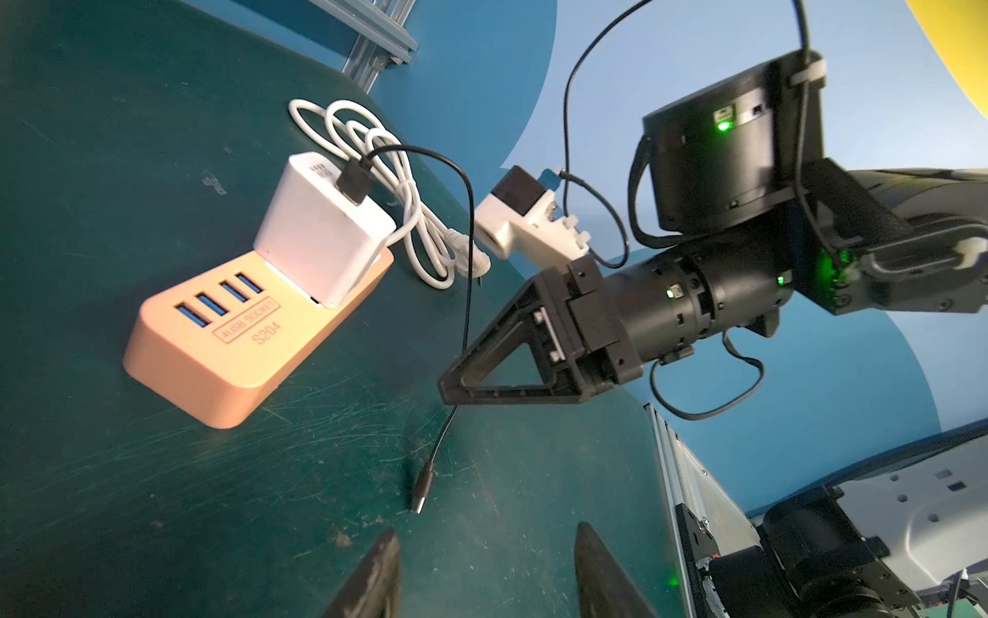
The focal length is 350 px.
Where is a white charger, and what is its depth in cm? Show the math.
Position in the image: (320, 239)
Edge pixels: (281, 273), (344, 194)
Apparent size = sqrt((344 - 281)^2 + (273 - 194)^2) = 101 px
True size: about 5.0 cm
Distance = focal length * true size / apparent size = 350 * 5.0 / 101 = 17.3 cm
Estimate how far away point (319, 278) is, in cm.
17.0
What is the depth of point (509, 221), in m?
0.210
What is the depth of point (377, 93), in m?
0.527
